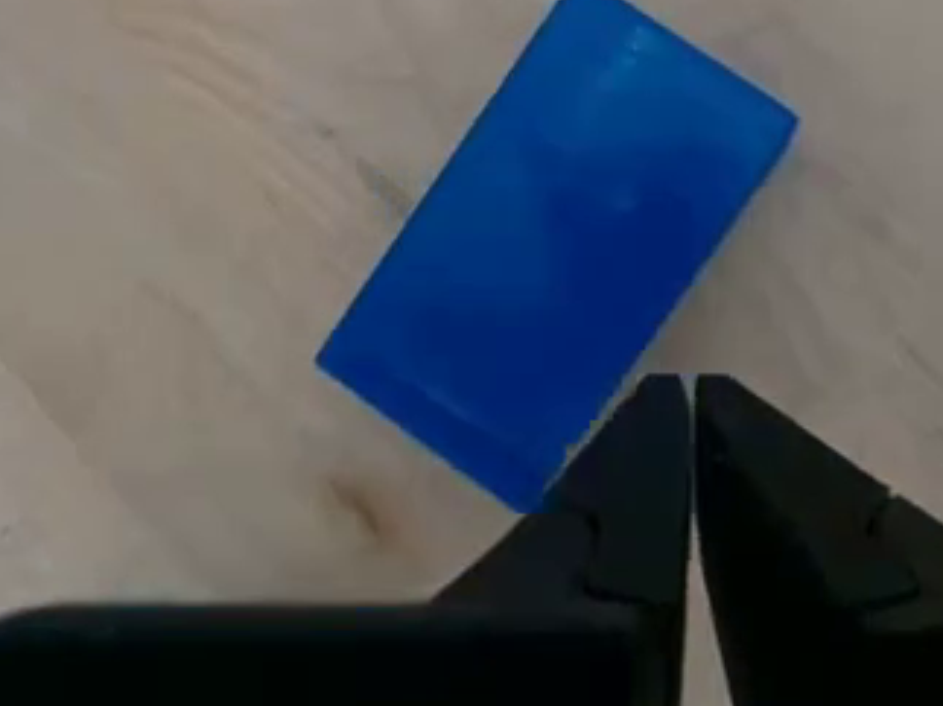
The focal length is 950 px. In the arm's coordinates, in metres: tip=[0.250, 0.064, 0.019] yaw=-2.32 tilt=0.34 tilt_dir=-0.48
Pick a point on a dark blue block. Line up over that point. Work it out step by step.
Dark blue block: at (556, 240)
Going straight down, the gripper lands at: (683, 379)
Gap right in the picture ~ -0.016 m
Gap up in the picture ~ 0.020 m
Picture right, in the arm's axes = (cos(yaw), sin(yaw)) = (cos(-2.32), sin(-2.32)) = (-0.681, -0.732)
Picture up, in the arm's axes = (-sin(yaw), cos(yaw)) = (0.732, -0.681)
Move = gap right * picture right + gap up * picture up = -0.016 * (-0.681, -0.732) + 0.020 * (0.732, -0.681) = (0.026, -0.002) m
Goal = tip + move = (0.250, 0.064) + (0.026, -0.002) = (0.276, 0.062) m
Distance to move = sqrt(0.026**2 + (-0.002)**2) = 0.026 m
Lined up before moving (within 0.02 m)? 0.026 >= 0.02, so no
